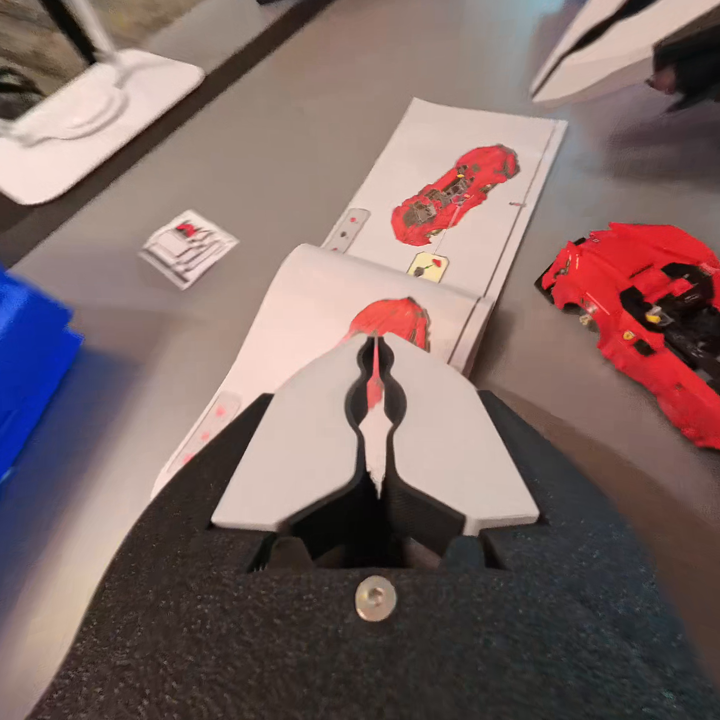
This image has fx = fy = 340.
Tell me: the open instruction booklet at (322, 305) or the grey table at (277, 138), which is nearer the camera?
The open instruction booklet
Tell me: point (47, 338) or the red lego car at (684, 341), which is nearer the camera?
The red lego car at (684, 341)
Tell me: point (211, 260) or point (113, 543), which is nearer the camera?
Point (113, 543)
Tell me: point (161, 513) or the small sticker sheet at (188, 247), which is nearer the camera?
Point (161, 513)
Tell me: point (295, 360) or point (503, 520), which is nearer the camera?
Point (503, 520)
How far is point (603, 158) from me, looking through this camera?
Approximately 232 mm
